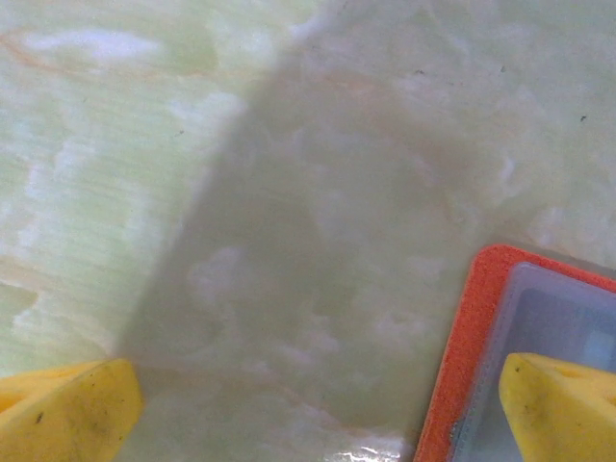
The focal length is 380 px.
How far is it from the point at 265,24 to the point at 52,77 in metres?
0.05

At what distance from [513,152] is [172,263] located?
0.10 m

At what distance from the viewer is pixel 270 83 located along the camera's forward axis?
0.10 metres

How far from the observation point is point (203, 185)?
0.09 metres

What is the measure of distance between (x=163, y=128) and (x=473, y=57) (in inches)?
3.37

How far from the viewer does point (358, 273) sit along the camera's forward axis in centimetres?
9.9

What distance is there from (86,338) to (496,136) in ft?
0.39

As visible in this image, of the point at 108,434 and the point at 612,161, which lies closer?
the point at 108,434

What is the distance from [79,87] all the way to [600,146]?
14.2cm

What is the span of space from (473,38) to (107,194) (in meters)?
0.10

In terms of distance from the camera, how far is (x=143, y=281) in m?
0.09

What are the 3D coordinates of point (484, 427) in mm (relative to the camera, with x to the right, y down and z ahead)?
(49, 55, 104)

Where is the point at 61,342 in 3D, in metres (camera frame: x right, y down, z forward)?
(-0.059, 0.027, 0.089)

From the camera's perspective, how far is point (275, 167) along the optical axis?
97 mm

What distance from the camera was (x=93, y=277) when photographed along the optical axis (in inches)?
3.56

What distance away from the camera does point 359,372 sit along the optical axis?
0.326 ft

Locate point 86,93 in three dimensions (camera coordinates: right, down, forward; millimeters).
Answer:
(-53, -33, 90)

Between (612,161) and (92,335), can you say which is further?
(612,161)

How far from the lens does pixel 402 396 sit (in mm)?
101

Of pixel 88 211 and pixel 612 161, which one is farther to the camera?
pixel 612 161

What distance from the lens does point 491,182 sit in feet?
0.34
